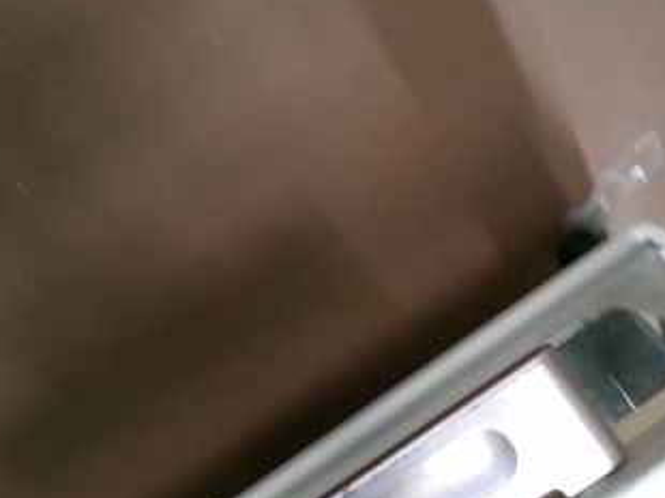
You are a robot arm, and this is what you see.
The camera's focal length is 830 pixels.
Quick one: how much further out is the point at x=483, y=71 than the point at x=116, y=116? Answer in a sentence. The point at x=483, y=71 sits 4.8cm further back.
quick q: the point at x=230, y=3 under 10cm from the cam? no
What distance is the point at x=387, y=305 from the camera at? Tell me briefly. Roughly 32.0cm.
what is distance of the point at x=412, y=406 to the camera
Tell me briefly. Looks like 30.3cm.
What's the as-the-crow-flies distance from the point at x=483, y=71 to the point at x=412, y=406? Tell me briefly. 12.1cm or so.
Camera distance of the point at x=258, y=162? Tell me briefly. Maybe 25.0cm.
How far into the scene is the point at x=67, y=181, counting from the camera? Tell me briefly. Estimated at 22.6cm.
Estimate the distance that separates the point at x=258, y=162 and the point at x=67, y=181. Tell me briefly. approx 5.6cm
